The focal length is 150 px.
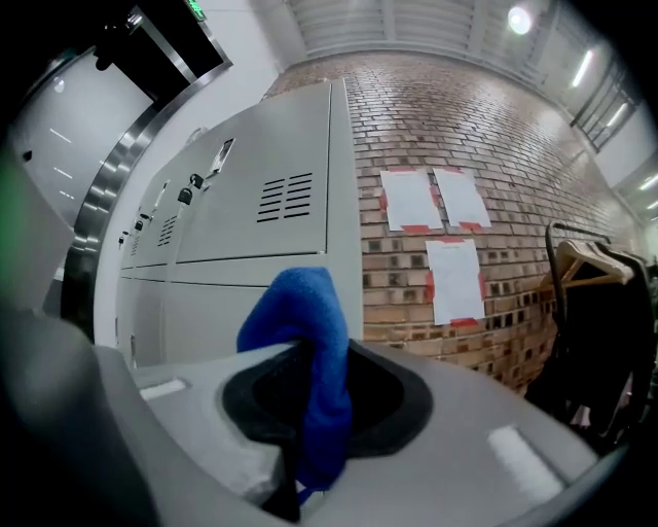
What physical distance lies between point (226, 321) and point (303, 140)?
0.26m

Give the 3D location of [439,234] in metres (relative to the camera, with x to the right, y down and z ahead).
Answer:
(0.419, -0.108, 0.518)

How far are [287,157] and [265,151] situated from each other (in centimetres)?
5.4

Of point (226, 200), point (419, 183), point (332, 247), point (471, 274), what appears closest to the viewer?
point (332, 247)

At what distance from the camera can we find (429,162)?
600 mm

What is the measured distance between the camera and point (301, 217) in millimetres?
157

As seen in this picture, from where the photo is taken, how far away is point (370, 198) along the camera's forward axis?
613mm

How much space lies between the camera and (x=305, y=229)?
0.501 ft

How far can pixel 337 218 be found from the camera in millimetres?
148

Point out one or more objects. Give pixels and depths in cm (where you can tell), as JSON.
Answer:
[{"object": "bunched-up blue cloth", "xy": [306, 318], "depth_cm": 9.4}, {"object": "clothes rack", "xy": [591, 262]}, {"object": "bare brick wall", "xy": [432, 125]}]

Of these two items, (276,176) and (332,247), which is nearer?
(332,247)

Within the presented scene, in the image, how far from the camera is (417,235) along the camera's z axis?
1.758ft

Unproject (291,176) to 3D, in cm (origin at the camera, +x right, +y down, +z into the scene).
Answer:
(-4.8, -10.7, 17.7)

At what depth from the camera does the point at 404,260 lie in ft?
1.73

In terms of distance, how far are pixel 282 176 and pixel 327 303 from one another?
0.563ft

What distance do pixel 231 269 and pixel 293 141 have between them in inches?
7.98

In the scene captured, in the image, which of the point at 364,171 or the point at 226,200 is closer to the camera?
the point at 226,200

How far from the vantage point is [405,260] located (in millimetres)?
525
